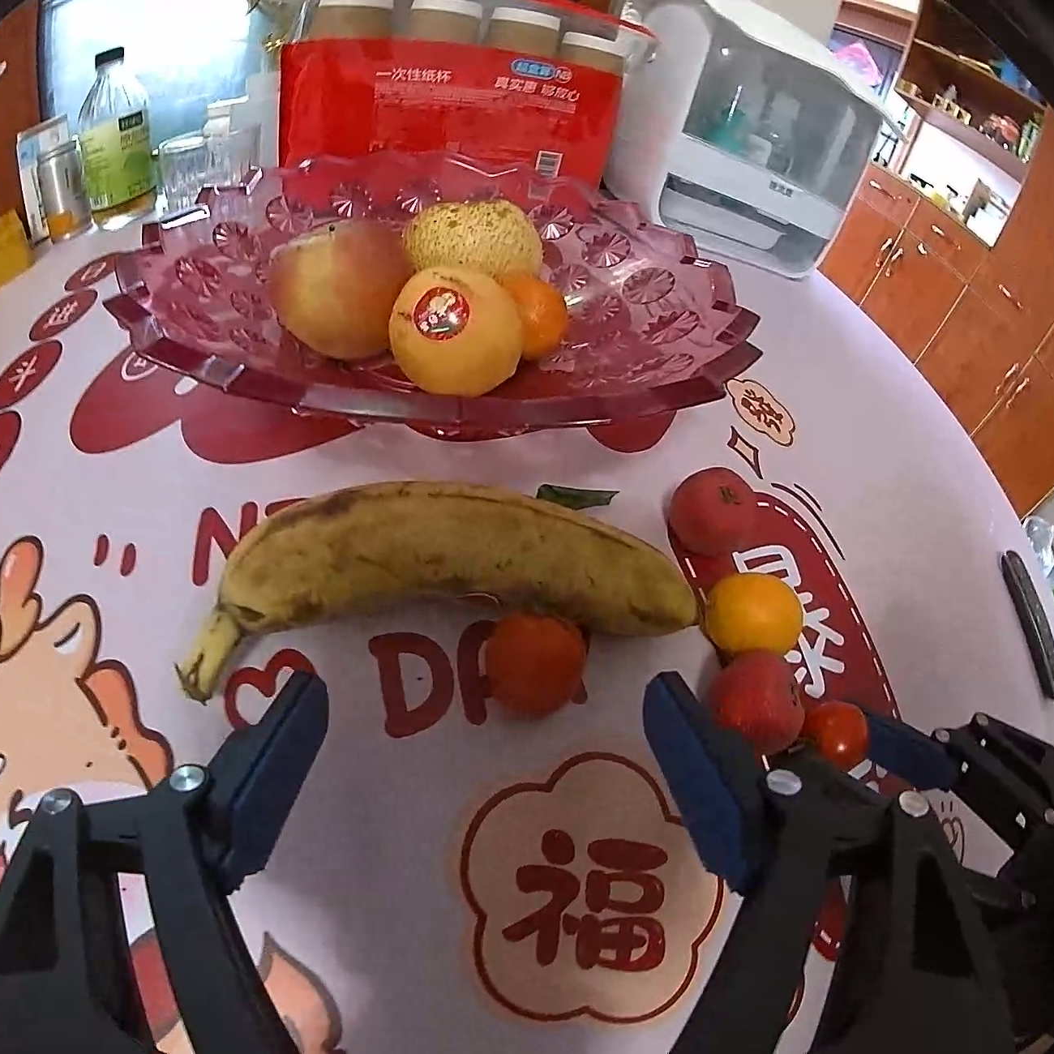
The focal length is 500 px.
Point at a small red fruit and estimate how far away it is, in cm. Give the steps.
Location: (536, 666)
Edge pixels: (483, 661), (582, 673)
Size in pixels = sqrt((582 - 483)^2 + (673 - 661)^2) = 100 px
True size ≈ 2.7 cm
Depth = focal length * true size / size in pixels = 500 * 2.7 / 100 = 13.5 cm
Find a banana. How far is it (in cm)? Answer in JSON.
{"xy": [451, 560], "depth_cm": 13.4}
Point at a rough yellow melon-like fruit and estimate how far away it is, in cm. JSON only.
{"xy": [475, 236], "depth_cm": 19.9}
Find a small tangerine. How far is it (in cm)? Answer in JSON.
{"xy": [544, 313], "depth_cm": 20.2}
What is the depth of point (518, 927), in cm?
10.8
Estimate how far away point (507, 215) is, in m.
0.201
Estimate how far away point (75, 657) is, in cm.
12.5
